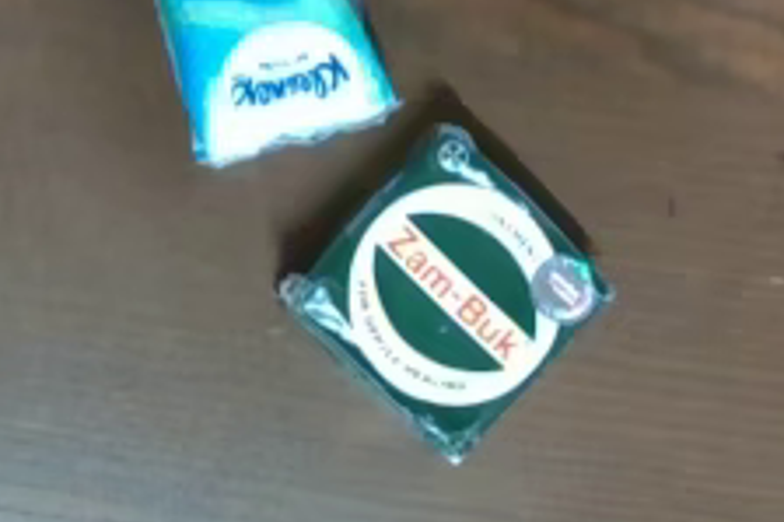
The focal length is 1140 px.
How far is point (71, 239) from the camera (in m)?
0.30
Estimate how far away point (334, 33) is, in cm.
27.6
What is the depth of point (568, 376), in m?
0.32
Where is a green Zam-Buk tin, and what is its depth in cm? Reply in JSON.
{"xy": [453, 289], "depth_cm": 29.1}
